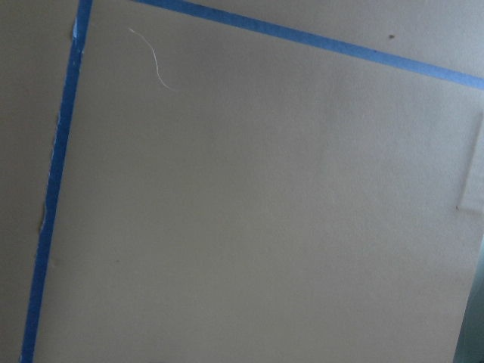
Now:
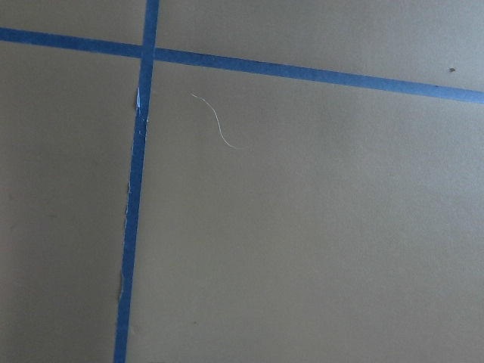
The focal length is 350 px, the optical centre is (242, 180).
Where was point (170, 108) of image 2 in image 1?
[108, 42]
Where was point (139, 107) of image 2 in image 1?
[75, 37]
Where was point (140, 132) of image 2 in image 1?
[74, 63]
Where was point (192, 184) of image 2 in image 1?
[125, 122]
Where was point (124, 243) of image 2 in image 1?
[50, 174]
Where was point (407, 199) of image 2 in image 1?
[339, 158]
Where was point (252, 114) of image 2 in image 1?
[192, 57]
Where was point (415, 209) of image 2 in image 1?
[345, 169]
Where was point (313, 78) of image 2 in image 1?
[255, 28]
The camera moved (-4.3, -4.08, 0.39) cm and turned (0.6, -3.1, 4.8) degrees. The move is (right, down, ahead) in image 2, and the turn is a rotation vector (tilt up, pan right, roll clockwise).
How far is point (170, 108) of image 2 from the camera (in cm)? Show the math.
Same point in image 1: (108, 42)
Lens distortion: small
Corrected for the turn = (108, 42) rotated by (-0.6, 3.1, -4.8) degrees = (119, 59)
Disparity in x = 119 - 170 = -51 px
Pixels from centre = 119 - 242 = -123 px
Depth = (focal length * move right - pixels from centre * move ahead) / disparity = (350 * (-4.3) - (-123) * 0.39) / (-51) = (-1505 - (-47.97)) / (-51) = -1457.03 / (-51) = 28.6 cm
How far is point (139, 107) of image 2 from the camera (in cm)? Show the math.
Same point in image 1: (75, 37)
Lens distortion: small
Corrected for the turn = (75, 37) rotated by (-0.6, 3.1, -4.8) degrees = (87, 58)
Disparity in x = 87 - 139 = -52 px
Pixels from centre = 87 - 242 = -155 px
Depth = (focal length * move right - pixels from centre * move ahead) / disparity = (350 * (-4.3) - (-155) * 0.39) / (-52) = (-1505 - (-60.45)) / (-52) = -1444.55 / (-52) = 27.8 cm
